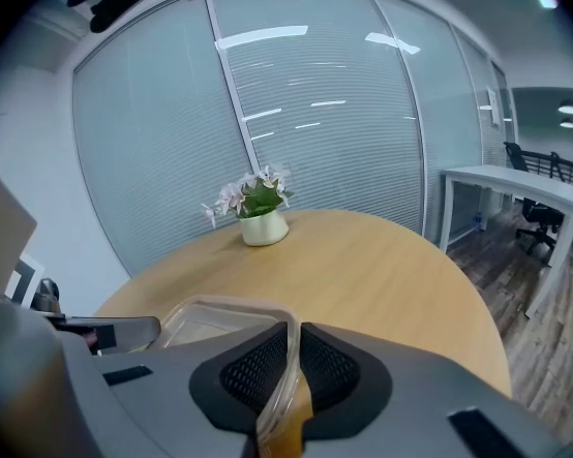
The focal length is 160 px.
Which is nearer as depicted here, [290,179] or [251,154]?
[251,154]

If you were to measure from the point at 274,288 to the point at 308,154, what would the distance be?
716mm

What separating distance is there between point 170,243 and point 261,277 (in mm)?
812

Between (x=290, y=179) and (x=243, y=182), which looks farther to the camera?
(x=290, y=179)

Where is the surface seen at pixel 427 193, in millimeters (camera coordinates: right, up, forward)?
(1029, 290, 901)

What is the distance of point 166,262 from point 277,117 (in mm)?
808

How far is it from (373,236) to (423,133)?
107.2 cm

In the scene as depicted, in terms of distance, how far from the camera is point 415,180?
86.1 cm

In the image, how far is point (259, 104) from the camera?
2.134ft

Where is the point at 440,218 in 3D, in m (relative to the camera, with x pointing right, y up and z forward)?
(1.298, 0.127, 0.993)

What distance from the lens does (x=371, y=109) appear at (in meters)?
0.70

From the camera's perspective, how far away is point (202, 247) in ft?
1.83

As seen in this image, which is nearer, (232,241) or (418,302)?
(418,302)

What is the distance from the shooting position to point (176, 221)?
0.76m

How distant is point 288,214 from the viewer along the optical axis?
62.1cm

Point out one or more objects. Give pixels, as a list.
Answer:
- container [217,317]

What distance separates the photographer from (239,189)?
1.130ft

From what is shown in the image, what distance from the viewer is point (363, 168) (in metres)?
0.80
